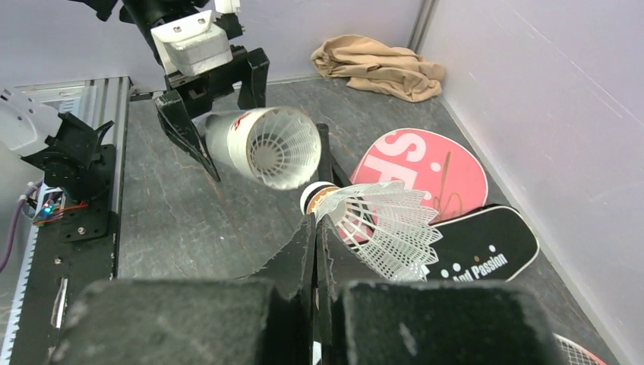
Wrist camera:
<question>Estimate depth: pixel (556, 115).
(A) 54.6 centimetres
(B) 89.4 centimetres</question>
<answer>A</answer>
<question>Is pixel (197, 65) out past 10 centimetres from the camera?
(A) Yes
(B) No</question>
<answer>A</answer>
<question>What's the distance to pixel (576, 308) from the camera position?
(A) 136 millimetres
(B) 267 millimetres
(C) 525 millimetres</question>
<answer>C</answer>
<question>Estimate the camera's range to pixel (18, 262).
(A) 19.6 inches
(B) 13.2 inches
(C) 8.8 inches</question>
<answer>A</answer>
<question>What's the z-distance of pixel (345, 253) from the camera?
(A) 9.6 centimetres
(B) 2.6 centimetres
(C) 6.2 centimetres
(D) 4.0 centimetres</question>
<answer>A</answer>
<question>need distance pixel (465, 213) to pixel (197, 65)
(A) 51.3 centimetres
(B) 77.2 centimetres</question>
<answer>A</answer>
